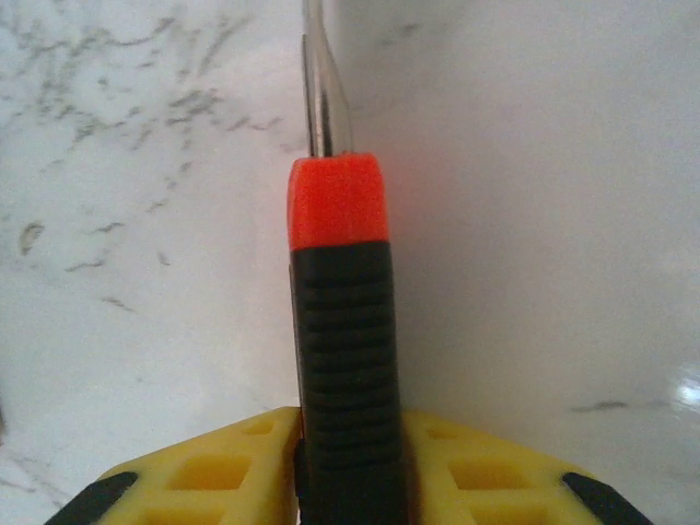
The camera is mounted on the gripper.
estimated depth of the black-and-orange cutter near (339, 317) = 0.063 m
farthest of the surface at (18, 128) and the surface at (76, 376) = the surface at (76, 376)
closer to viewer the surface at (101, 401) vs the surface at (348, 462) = the surface at (348, 462)
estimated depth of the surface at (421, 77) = 0.070 m
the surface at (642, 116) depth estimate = 0.061 m
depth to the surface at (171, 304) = 0.108 m
